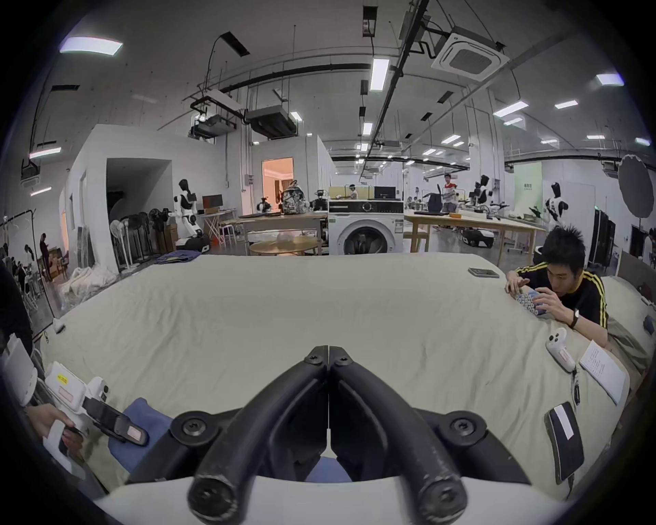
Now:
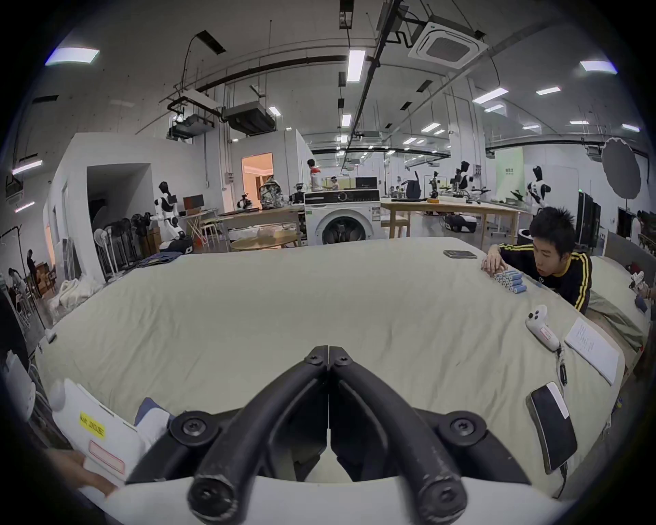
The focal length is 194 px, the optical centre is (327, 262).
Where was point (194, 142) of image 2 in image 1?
[216, 142]
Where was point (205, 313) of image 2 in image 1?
[229, 320]
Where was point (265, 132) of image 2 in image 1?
[287, 136]
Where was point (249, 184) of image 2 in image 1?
[268, 187]
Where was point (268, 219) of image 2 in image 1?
[288, 224]
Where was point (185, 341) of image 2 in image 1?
[208, 349]
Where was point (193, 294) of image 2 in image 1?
[215, 298]
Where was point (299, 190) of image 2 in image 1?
[320, 196]
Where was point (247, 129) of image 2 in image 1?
[268, 133]
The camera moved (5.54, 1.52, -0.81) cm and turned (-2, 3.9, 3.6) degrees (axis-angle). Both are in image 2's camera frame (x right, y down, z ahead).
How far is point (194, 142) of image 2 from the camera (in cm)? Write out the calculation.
Match in image 1: (216, 142)
Lens distortion: too large to triangulate
Depth by eye ≈ 462.4 cm
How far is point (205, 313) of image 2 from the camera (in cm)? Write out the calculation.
Match in image 1: (229, 320)
Lens distortion: too large to triangulate
Depth by eye ≈ 46.6 cm
